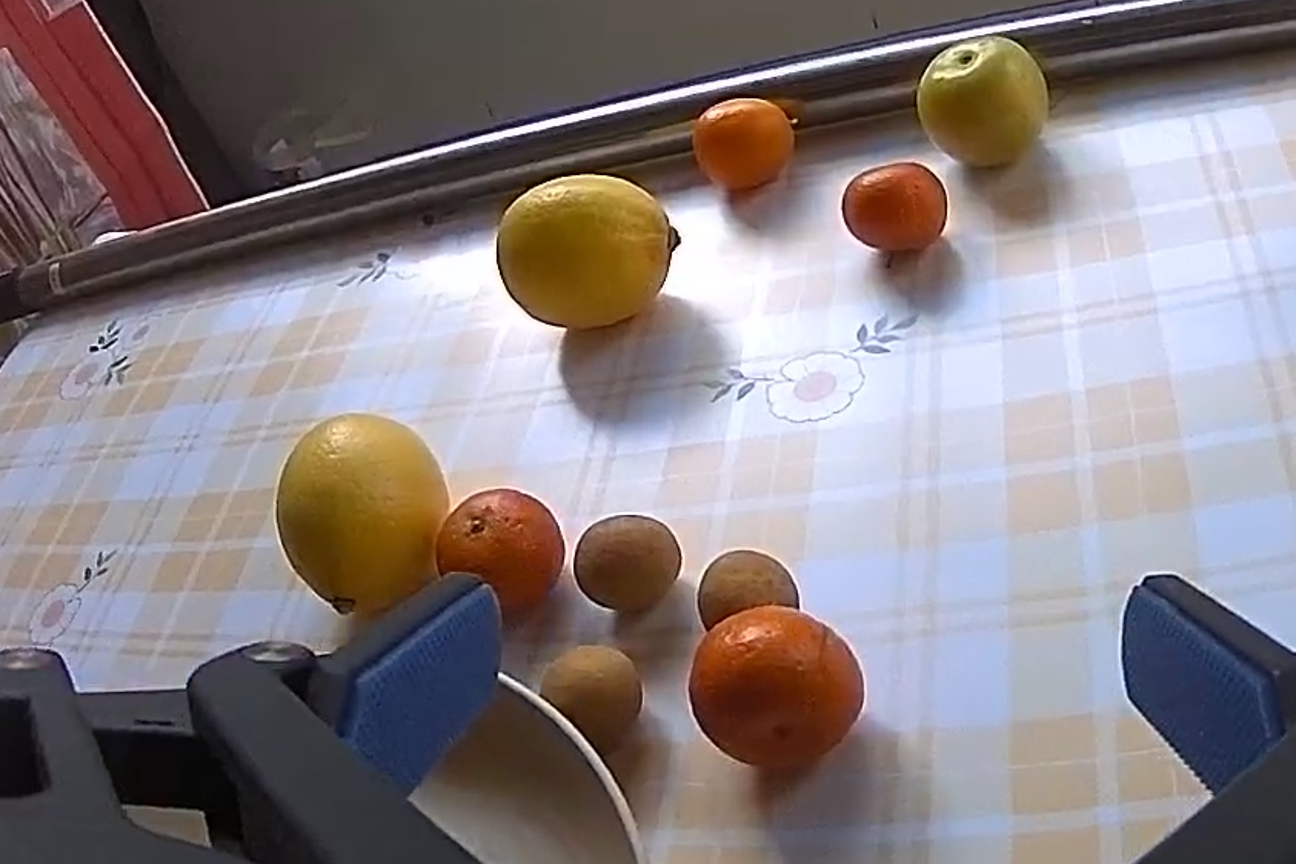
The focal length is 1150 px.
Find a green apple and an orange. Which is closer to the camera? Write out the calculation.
Green apple: at (980, 94), depth: about 39.5 cm
Orange: at (775, 684), depth: about 24.4 cm
Compare the depths: 24.4 < 39.5
Answer: orange
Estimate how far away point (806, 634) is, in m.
0.250
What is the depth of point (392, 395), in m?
0.422
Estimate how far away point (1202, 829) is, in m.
0.066
